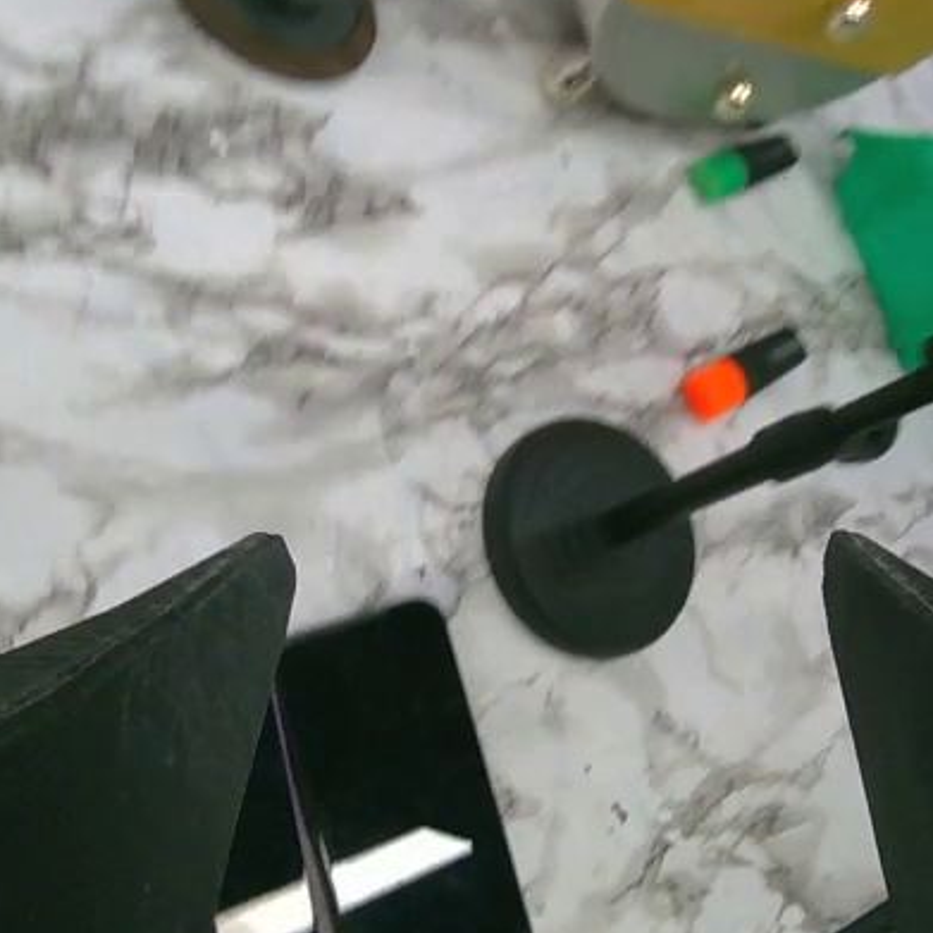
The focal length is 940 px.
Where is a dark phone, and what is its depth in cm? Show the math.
Location: (387, 760)
Endpoints: (313, 832), (489, 788)
Apparent span = √((489 - 313)² + (832 - 788)²) = 181 px
Actual span ≈ 6.9 cm
Depth = focal length × actual span / apparent span = 940 × 6.9 / 181 = 35.8 cm
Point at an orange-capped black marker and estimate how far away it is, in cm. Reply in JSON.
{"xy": [726, 382], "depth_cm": 50.4}
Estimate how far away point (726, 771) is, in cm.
44.8
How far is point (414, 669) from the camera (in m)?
0.360
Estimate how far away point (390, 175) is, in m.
0.430
